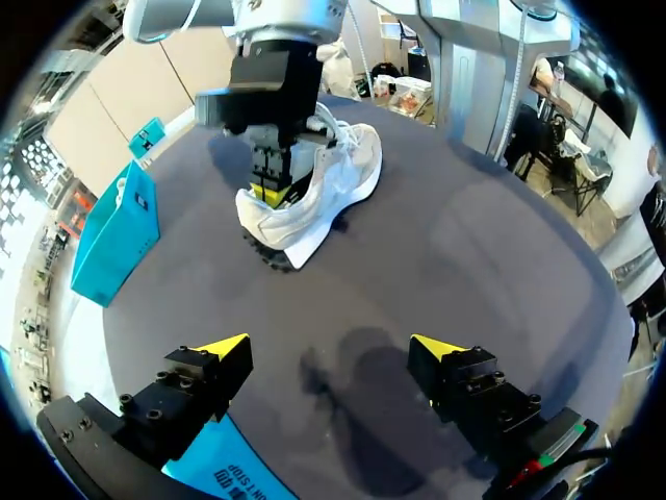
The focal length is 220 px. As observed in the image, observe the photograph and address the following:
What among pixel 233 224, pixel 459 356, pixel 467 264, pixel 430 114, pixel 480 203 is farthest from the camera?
pixel 430 114

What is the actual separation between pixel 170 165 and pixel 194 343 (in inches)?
27.34

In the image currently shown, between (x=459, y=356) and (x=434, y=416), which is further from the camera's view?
(x=434, y=416)

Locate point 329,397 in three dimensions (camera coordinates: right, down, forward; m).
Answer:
(-0.002, 0.164, 0.216)

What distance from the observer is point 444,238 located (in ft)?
0.923

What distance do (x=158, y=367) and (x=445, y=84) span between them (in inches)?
42.36

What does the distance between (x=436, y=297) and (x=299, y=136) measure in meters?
0.237

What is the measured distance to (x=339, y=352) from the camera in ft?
0.788

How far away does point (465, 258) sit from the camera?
0.261 m

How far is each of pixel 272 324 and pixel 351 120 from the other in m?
0.479

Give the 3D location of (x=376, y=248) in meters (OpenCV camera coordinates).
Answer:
(0.061, -0.009, 0.294)

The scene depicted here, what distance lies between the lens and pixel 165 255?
0.377 m

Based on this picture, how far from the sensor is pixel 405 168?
356 mm

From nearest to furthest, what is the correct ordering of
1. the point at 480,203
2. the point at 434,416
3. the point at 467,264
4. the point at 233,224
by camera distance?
1. the point at 434,416
2. the point at 467,264
3. the point at 480,203
4. the point at 233,224

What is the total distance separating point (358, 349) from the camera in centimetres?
23.8

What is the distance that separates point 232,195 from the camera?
0.413m

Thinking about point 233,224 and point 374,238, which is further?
point 233,224

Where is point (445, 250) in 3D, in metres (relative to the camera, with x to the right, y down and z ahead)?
(0.157, -0.006, 0.273)

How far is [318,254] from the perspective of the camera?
1.008 ft

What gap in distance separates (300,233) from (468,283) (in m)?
0.228

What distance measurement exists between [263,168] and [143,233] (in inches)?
15.57

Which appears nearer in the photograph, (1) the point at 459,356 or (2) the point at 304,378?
(1) the point at 459,356

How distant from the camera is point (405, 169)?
0.355m
